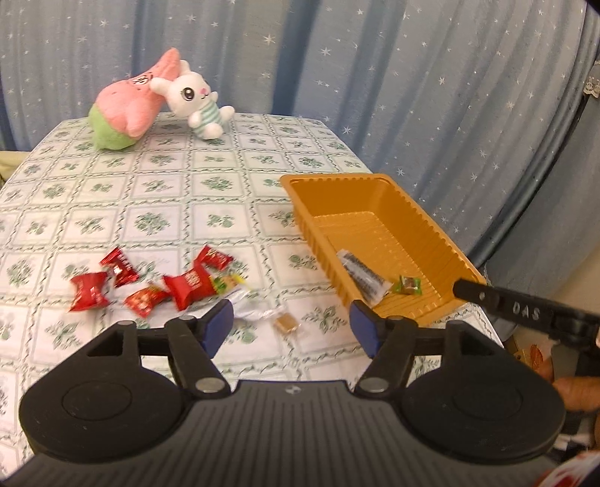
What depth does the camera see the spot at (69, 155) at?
Around 43.2cm.

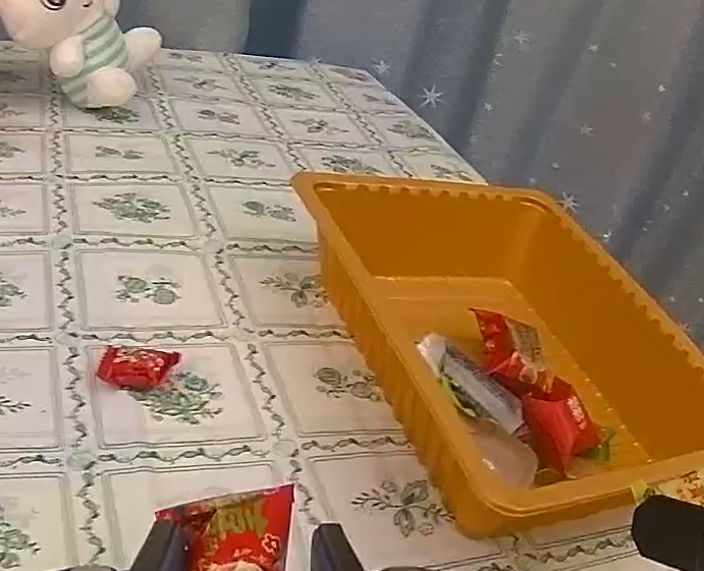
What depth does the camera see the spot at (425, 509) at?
Around 36.5cm.

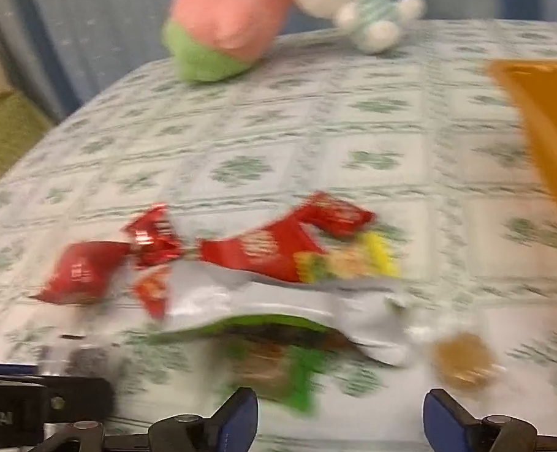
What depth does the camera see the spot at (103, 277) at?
Around 26.0cm.

